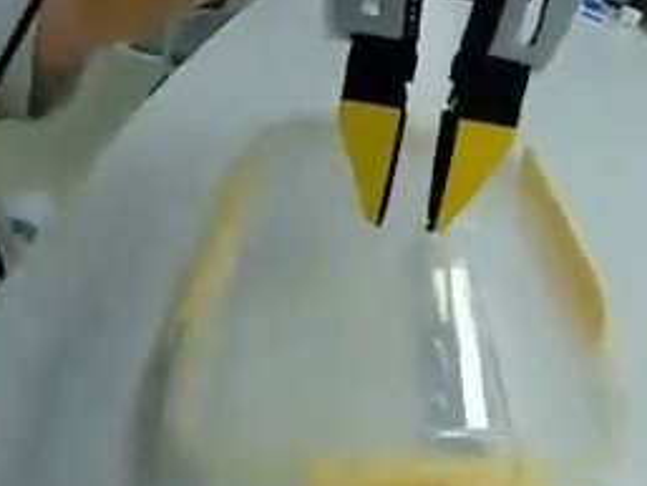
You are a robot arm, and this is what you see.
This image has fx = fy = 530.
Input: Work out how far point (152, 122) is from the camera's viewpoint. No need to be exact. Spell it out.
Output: four hundred twenty-five millimetres
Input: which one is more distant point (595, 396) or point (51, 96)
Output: point (51, 96)
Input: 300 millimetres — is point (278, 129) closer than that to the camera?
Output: no
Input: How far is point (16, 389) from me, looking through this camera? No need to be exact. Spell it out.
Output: two hundred eight millimetres
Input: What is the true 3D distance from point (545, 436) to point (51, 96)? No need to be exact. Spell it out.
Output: three hundred seventy-eight millimetres
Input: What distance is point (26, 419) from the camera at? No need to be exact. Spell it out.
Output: one hundred ninety-seven millimetres
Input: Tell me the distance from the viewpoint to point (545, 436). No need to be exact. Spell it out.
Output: two hundred thirteen millimetres
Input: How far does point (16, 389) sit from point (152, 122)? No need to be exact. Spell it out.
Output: two hundred seventy-one millimetres
